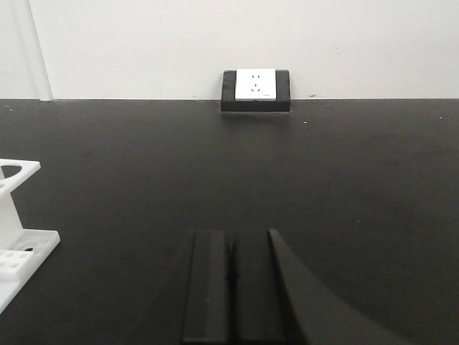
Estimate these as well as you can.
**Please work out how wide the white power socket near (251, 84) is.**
0.085 m.

